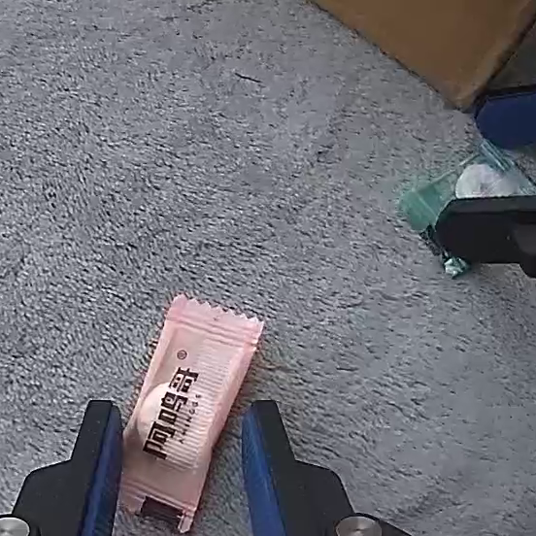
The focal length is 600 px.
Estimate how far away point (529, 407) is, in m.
0.133
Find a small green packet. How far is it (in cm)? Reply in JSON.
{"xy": [486, 174], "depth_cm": 15.3}
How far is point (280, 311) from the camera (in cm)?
14.0
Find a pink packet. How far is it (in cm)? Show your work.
Position in the image: (206, 345)
Endpoints: (144, 515), (219, 308)
Span in the image = sqrt((219 - 144)**2 + (515 - 308)**2) = 220 px
True span ~ 4.8 cm
Depth = focal length * true span / span in the image = 600 * 4.8 / 220 = 13.1 cm
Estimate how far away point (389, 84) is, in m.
0.168
